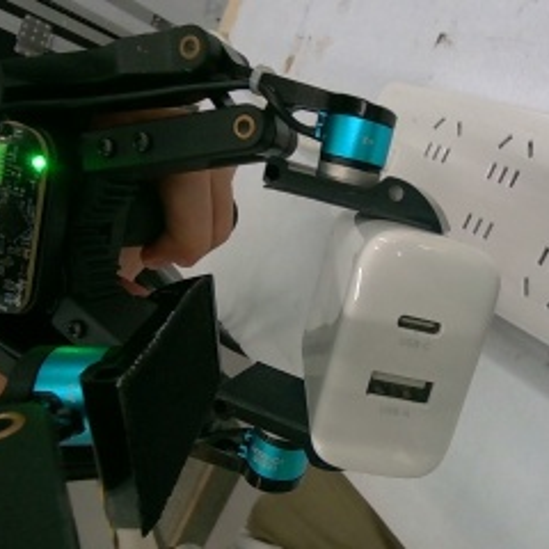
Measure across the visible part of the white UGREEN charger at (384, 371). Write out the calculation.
Physical size ≈ 3.9 cm
Endpoints: (356, 469), (424, 232)
Size in pixels = √((424 - 356)² + (469 - 232)²) = 247 px
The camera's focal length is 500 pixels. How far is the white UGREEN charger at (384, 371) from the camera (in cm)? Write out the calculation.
Distance = focal length · physical size / size in pixels = 500 · 3.9 / 247 = 7.9 cm
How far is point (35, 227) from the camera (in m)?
0.102
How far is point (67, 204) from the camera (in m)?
0.107
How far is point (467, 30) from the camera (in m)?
0.291
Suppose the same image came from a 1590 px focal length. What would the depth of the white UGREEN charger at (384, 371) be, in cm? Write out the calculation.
Distance = focal length · physical size / size in pixels = 1590 · 3.9 / 247 = 25.1 cm
